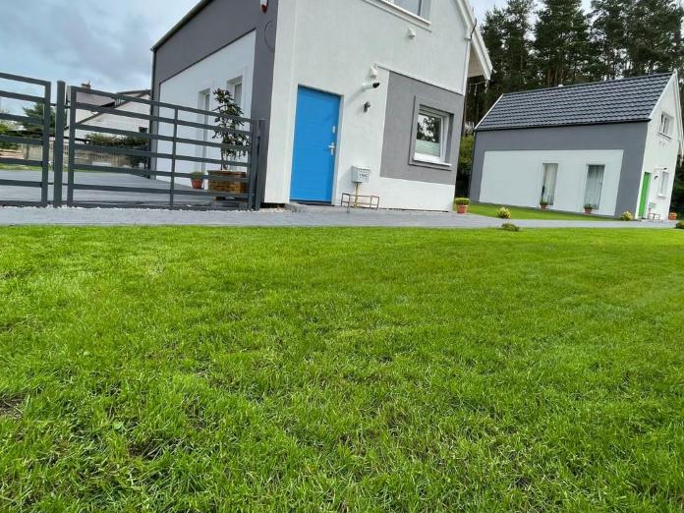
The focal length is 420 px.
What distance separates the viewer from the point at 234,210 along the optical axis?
739cm

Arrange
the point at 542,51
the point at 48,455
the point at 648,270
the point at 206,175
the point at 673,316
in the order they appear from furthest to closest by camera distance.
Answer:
the point at 542,51
the point at 206,175
the point at 648,270
the point at 673,316
the point at 48,455

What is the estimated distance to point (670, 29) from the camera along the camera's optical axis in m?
28.0

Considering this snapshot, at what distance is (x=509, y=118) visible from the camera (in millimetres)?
21698

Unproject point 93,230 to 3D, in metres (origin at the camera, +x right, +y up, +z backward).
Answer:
(-2.45, 0.28, -4.39)

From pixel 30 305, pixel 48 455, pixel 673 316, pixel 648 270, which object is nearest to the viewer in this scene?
pixel 48 455

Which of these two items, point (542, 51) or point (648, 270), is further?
point (542, 51)

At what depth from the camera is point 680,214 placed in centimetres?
2601

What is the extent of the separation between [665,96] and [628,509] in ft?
76.4

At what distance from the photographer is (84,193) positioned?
9617 mm

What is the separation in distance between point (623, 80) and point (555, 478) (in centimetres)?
2369

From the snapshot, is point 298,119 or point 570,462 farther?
point 298,119

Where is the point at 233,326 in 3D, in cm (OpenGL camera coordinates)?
(-53, -34, -220)

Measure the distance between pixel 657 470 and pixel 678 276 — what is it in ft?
12.7

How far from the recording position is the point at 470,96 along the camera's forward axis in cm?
3170

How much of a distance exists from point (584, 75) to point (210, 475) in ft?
123

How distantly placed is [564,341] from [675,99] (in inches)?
961

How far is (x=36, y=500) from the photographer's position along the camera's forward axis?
1138mm

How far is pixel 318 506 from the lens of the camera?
3.77 ft

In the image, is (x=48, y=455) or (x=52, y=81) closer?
(x=48, y=455)

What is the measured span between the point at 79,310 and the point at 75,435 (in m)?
1.06

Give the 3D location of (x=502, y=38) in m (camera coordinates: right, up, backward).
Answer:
(12.74, 17.25, -31.29)

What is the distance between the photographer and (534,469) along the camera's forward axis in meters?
1.30
